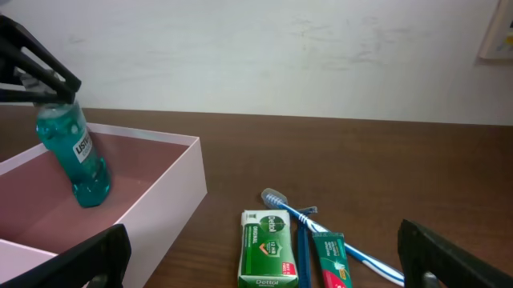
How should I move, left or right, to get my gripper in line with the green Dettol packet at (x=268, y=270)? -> right
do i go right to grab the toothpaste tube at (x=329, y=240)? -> yes
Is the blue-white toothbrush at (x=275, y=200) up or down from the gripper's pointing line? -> down
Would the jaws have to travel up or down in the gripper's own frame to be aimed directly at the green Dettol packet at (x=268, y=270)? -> down
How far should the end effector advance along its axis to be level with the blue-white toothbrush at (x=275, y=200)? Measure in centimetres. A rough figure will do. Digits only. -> 20
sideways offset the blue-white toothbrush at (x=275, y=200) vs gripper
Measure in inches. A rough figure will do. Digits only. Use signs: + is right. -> +1
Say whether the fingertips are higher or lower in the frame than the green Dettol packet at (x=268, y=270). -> higher
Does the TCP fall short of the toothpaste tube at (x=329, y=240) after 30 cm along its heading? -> no
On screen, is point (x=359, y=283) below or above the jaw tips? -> below
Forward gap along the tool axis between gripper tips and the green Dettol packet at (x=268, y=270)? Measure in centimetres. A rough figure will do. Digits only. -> 10
